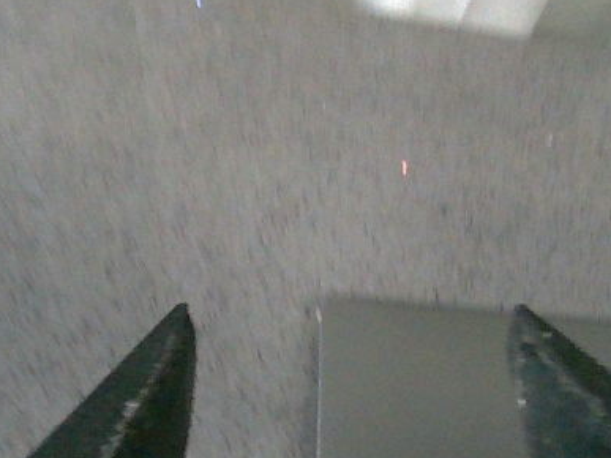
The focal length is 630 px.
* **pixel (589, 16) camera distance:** 43 cm
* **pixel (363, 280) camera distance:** 33 cm
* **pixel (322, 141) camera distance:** 39 cm
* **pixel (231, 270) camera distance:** 32 cm
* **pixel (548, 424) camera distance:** 9 cm
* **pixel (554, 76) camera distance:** 46 cm
